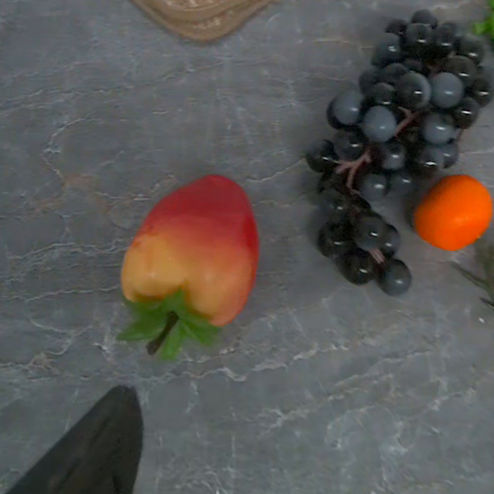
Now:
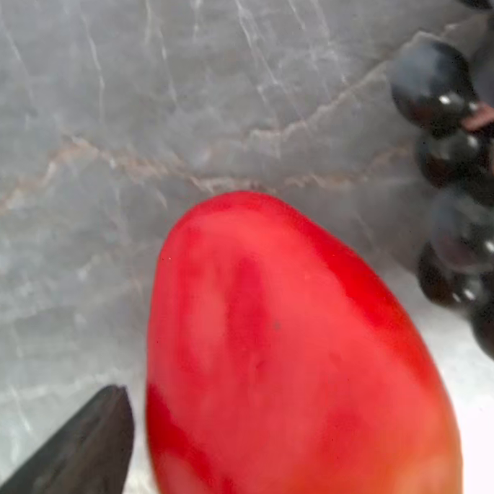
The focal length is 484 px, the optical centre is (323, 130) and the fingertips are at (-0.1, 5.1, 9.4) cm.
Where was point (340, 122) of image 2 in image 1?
[285, 179]
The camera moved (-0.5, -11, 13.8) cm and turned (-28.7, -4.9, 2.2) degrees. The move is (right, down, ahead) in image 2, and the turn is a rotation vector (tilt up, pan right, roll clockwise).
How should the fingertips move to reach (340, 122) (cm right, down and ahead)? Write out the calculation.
In image 1: (285, 179)
Lens distortion: small
Without the rotation = (285, 179) rotated by (28.7, 4.9, -2.2) degrees = (323, -74)
Shift in y = -74 - 122 = -196 px
Pixels from centre = -74 - 130 = -204 px
Depth = (focal length * move down - pixels from centre * move ahead) / shift = (484 * (-11) - (-204) * 13.8) / (-196) = (-5324 - (-2815.2)) / (-196) = -2508.8 / (-196) = 12.8 cm
Right of the camera = (x - centre x) * depth / focal length = (340 - 323) * 12.8 / 484 = 0.4 cm
Down from the camera = (y - centre y) * depth / focal length = (122 - 130) * 12.8 / 484 = -0.2 cm
Offset = (right, down, depth) - fingertips = (0.4, -0.2, 12.8) - (-0.1, 5.1, 9.4) = (0.5, -5.3, 3.4) cm
If I closed now, would that point be between the fingertips? no
